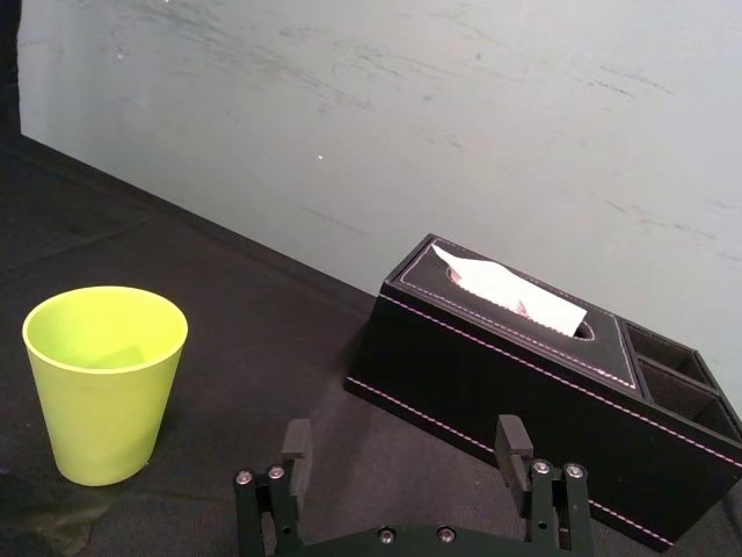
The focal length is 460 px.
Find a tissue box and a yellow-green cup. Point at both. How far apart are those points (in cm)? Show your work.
Tissue box: pixel (617, 399), depth ≈ 26.8 cm
Yellow-green cup: pixel (104, 345), depth ≈ 22.8 cm
Gap in the image plane ≈ 28.2 cm
Depth gap = 26.8 − 22.8 = 4.0 cm
Distance = √(gap in the image plane² + depth gap²) = √(28.2² + 4.0²) = 28.5 cm
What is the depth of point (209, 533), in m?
0.219
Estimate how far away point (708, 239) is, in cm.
57.7
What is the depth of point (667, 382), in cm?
32.7
